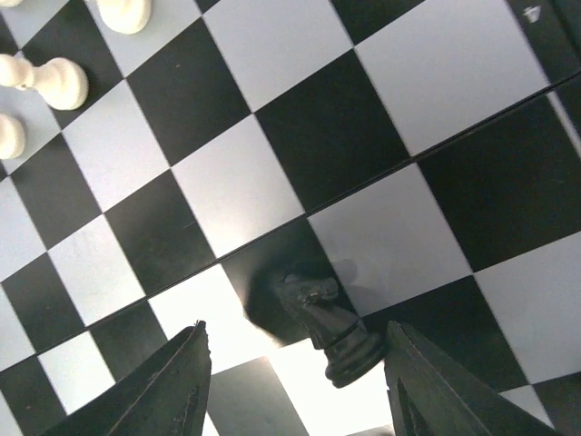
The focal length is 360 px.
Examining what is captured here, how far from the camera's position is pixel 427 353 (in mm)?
71

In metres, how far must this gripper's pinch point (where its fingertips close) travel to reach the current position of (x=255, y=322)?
0.018

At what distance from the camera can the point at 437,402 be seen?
0.204 ft

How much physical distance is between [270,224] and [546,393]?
8.2 centimetres

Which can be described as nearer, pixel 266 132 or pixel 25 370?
pixel 266 132

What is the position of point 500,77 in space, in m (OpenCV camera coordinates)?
(0.049, -0.033, 0.081)

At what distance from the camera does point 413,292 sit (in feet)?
0.307

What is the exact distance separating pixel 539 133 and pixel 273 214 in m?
0.068

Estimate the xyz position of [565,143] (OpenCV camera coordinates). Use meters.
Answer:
(0.063, -0.017, 0.079)

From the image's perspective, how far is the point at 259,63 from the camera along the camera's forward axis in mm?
97

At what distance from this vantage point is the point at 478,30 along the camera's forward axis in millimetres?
81

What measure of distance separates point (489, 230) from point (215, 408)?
0.100 m

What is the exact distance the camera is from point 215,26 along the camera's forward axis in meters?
0.099

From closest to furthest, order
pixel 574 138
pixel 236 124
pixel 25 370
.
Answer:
pixel 574 138 → pixel 236 124 → pixel 25 370

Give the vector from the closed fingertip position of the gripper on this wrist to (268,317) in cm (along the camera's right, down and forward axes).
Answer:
(-0.8, -0.4, 1.2)

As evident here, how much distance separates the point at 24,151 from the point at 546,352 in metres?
0.172

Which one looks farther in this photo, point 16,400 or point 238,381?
point 16,400

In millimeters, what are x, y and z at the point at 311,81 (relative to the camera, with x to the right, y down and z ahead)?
(7, -36, 93)

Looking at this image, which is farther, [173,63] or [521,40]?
[173,63]

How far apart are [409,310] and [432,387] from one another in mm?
32

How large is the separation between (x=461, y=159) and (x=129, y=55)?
10.0cm

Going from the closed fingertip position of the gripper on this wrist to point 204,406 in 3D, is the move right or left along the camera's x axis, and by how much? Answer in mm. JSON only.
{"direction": "left", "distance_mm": 23}

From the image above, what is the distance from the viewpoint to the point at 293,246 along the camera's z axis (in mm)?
101

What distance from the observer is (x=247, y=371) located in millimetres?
112

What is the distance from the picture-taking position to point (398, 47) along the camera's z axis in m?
0.086

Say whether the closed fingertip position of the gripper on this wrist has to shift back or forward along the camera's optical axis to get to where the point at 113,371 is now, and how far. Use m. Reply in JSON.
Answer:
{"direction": "forward", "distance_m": 0.034}

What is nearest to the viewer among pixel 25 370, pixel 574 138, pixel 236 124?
pixel 574 138
